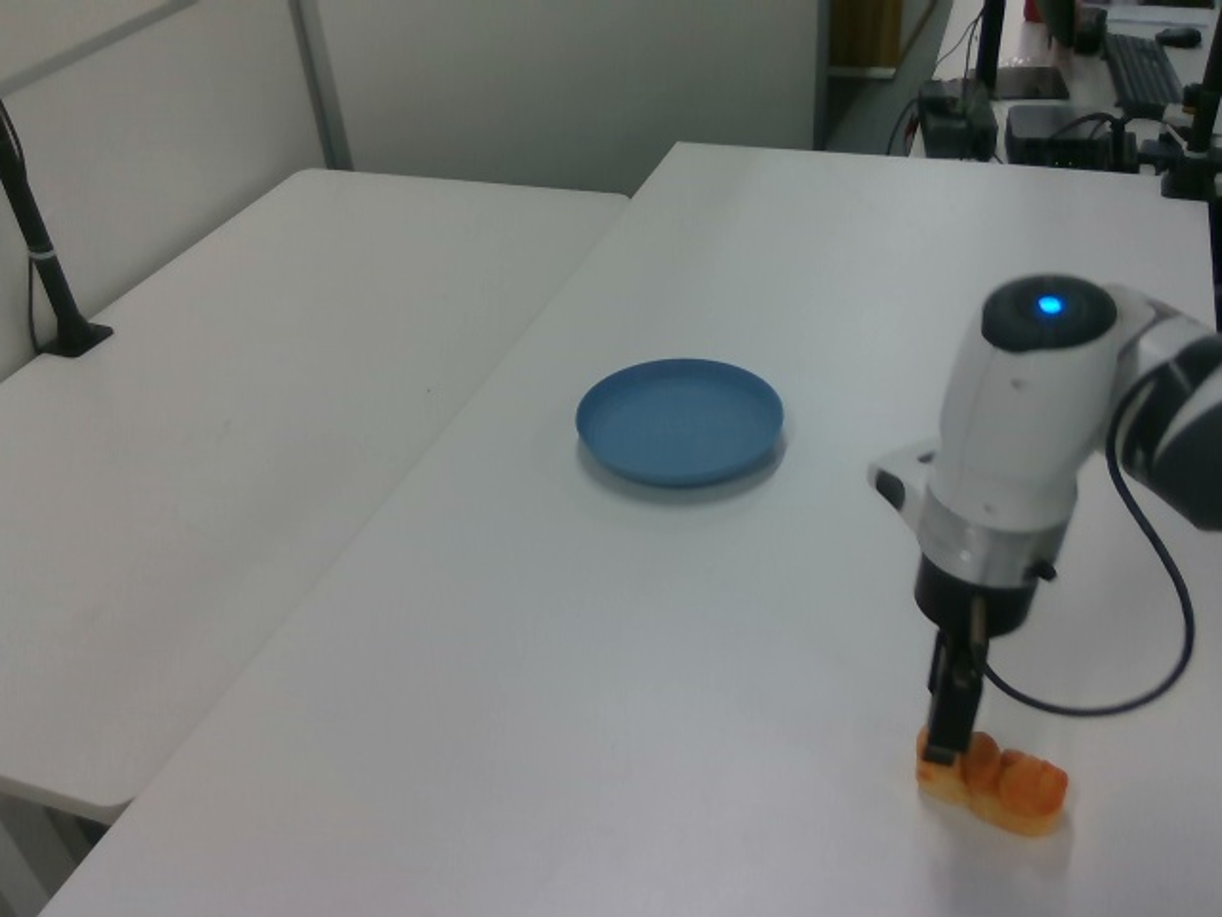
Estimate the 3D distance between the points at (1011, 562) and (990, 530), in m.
0.03
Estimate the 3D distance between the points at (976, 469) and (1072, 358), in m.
0.09
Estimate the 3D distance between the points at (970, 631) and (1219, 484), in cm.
18.2
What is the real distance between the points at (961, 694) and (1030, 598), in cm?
7.5
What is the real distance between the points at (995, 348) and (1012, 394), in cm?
2.6
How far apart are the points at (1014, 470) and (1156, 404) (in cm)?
8.7
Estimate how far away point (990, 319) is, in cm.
63.4
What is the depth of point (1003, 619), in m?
0.73
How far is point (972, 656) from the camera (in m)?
0.76
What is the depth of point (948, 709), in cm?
75.2
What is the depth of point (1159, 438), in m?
0.65
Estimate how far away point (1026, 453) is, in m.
0.64
